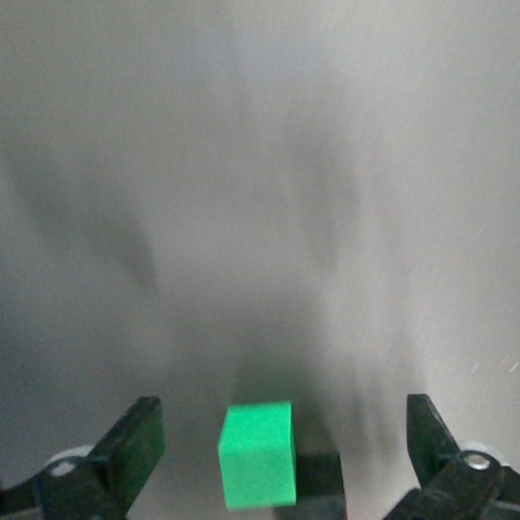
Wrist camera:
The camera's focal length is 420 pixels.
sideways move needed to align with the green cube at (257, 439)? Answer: Left: 1.6 cm
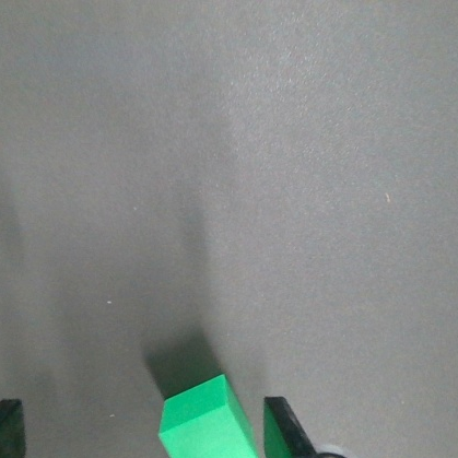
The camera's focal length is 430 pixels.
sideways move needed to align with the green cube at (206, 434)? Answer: Right: 2.6 cm
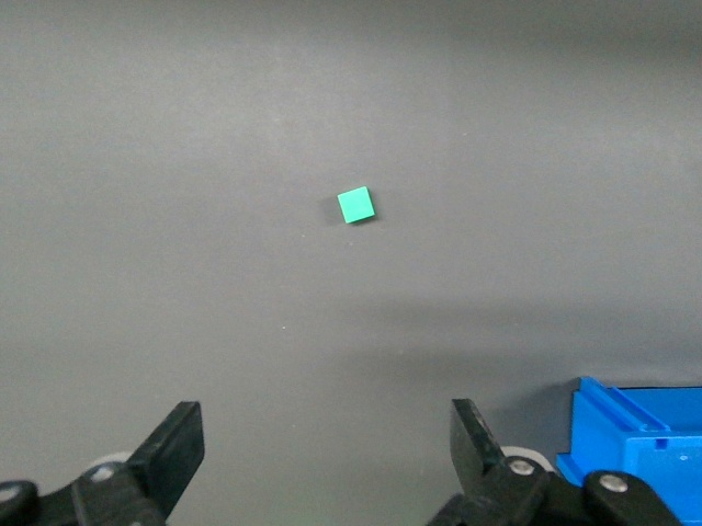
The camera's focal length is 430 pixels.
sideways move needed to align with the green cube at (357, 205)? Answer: Right: 1.3 cm
